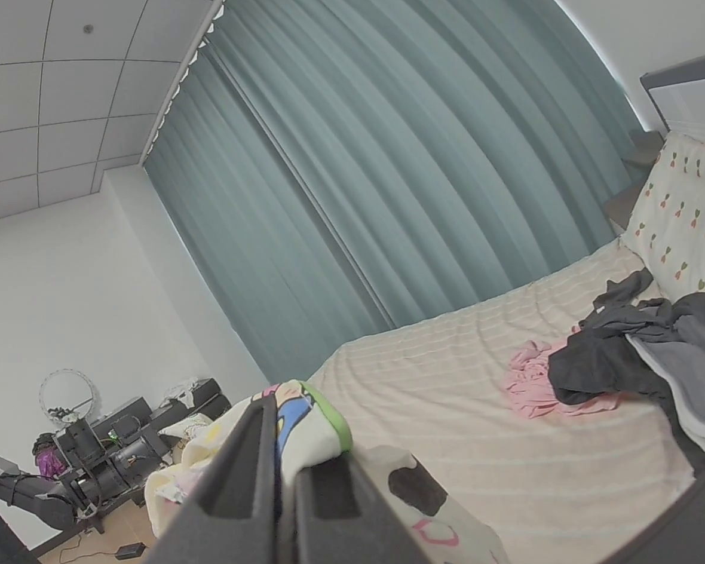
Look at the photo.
Q1. Judging by depth only, is pixel 252,310 nearer to the viewer than pixel 267,97? (Y/N)
A1. N

Q2. What depth does the camera see pixel 253,155 at?
A2. about 2.00 m

Q3. Which of pixel 272,367 and pixel 389,80 is at the front, depth-wise?
A3. pixel 389,80

